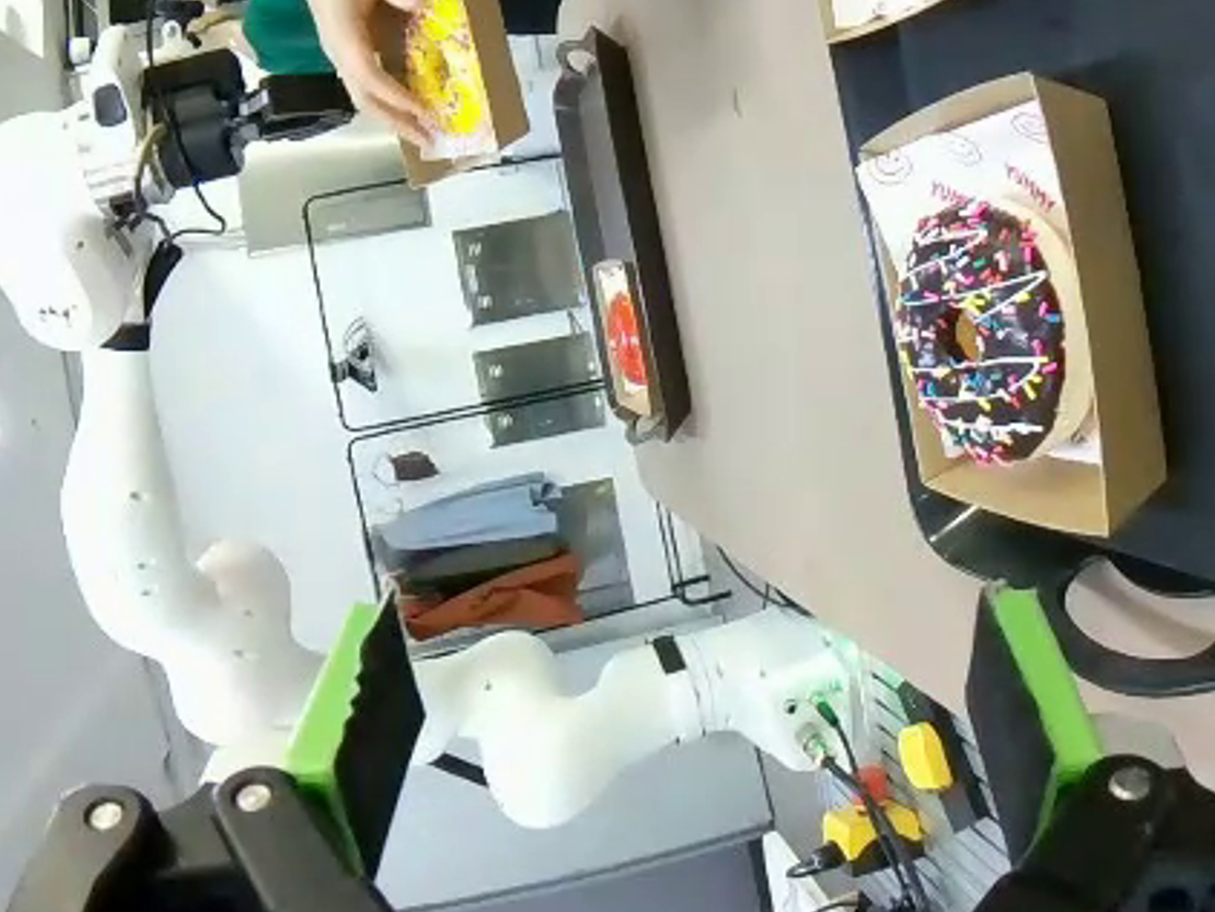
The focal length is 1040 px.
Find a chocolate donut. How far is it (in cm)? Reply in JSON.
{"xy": [983, 335], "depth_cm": 34.1}
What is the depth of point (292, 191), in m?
4.38
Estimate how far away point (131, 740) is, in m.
3.46
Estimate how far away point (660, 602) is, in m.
4.64
